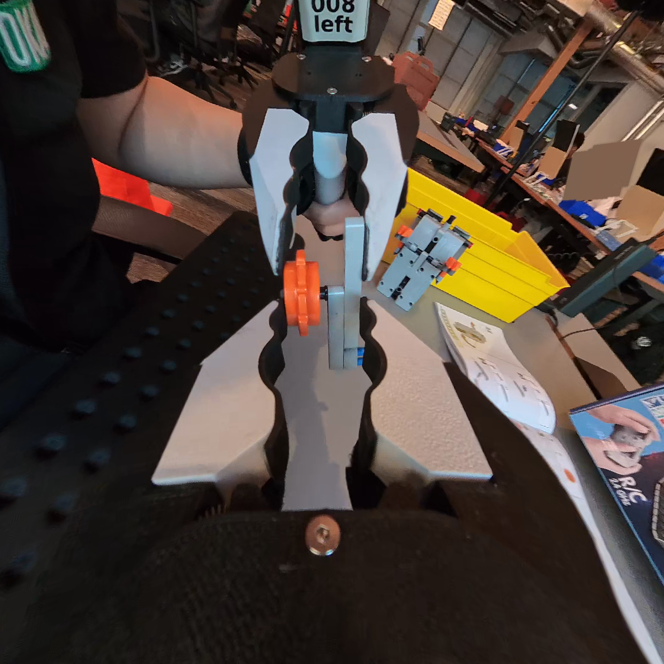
Operator: What's the depth of point (209, 497) in this frame? Give it in centimetres. Leave out the unit.
Robot: 6.2
Operator: Please tell me the depth of point (224, 493) as seen from the camera. Give it in centimetres. Leave out the unit.
Robot: 6.5
Operator: Depth reading at point (134, 120)? Give it in centimetres. Leave out the unit.
Robot: 29.1
Operator: Give the depth of point (198, 52) relative to the camera. Give it in centimetres. Leave out the unit.
Robot: 243.0
Operator: Camera-to-point (80, 316) range? Give it in centimetres. Leave out the unit.
Robot: 20.8
Operator: Please compute the straight-line distance between point (267, 108) and point (224, 493). Give it in centimetres. Leave out the unit.
Robot: 18.8
Operator: Which of the two, point (267, 108) or point (282, 421), is further from the camera?
Robot: point (267, 108)
